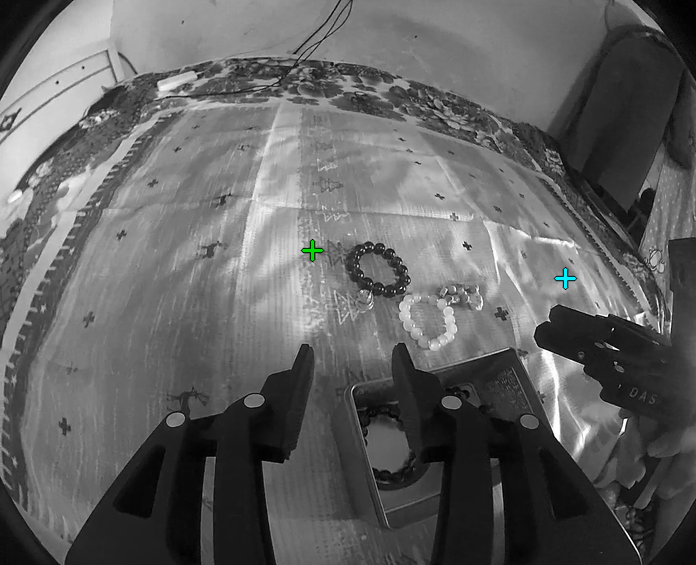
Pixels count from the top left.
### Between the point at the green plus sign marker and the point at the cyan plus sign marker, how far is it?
Approximately 476 mm.

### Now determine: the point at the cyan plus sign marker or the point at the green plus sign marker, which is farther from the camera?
The point at the cyan plus sign marker.

